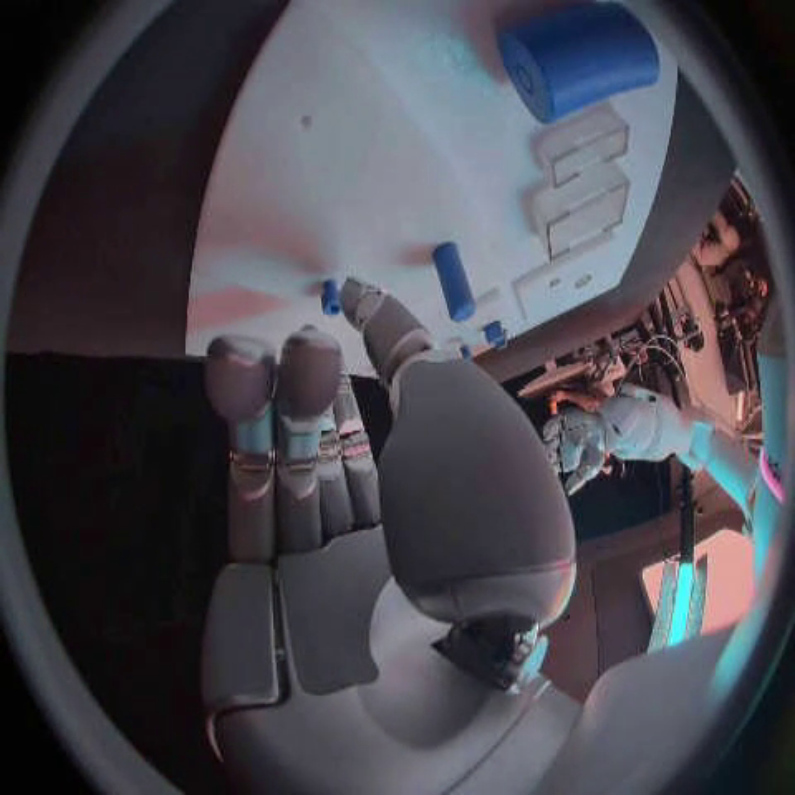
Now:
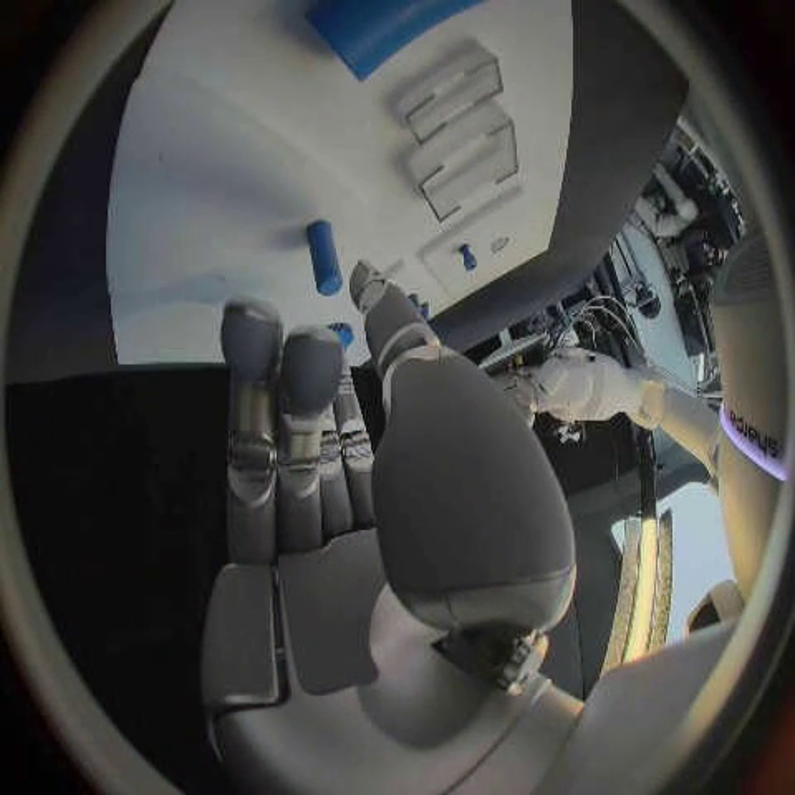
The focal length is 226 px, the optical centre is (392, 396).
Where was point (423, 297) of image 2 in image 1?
[504, 323]
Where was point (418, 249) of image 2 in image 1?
[514, 279]
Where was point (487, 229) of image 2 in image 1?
[578, 267]
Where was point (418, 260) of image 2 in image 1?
[511, 289]
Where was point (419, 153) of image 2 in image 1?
[547, 194]
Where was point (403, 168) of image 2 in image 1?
[527, 204]
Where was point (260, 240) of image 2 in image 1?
[383, 249]
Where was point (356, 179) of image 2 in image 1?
[488, 207]
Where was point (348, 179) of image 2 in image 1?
[482, 206]
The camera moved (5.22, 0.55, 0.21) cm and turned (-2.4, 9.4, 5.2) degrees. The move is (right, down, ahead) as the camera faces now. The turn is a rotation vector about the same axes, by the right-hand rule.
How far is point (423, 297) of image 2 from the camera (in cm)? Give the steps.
Match in image 1: (504, 323)
Lens distortion: too large to triangulate
Depth ~ 28.1 cm
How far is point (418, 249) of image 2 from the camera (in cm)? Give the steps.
Match in image 1: (514, 279)
Lens distortion: too large to triangulate
Depth ~ 19.4 cm
